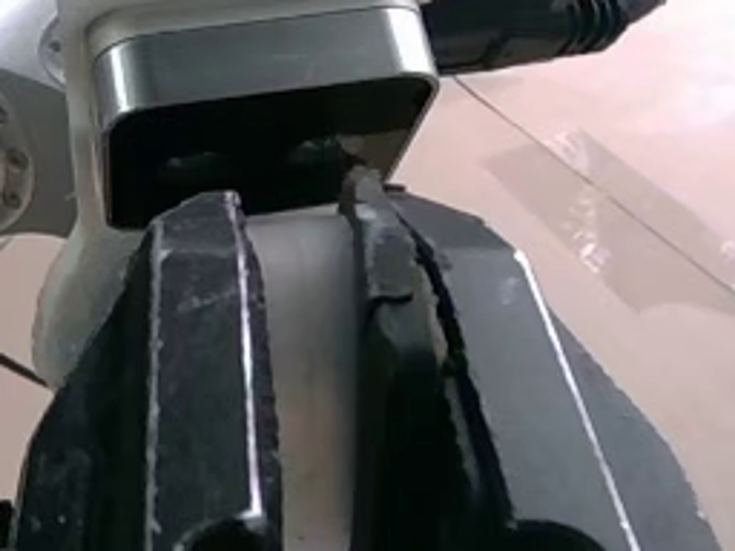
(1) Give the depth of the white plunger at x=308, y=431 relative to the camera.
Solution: 87 mm.
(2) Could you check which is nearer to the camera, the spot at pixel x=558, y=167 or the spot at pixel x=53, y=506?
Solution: The spot at pixel x=53, y=506.
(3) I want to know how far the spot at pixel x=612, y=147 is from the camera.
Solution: 561 mm.
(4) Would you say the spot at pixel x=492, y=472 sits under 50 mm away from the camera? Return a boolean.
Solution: False
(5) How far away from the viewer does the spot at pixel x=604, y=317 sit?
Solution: 454 mm.
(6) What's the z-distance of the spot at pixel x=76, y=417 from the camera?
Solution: 70 mm.
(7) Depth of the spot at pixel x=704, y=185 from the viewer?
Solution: 515 mm.
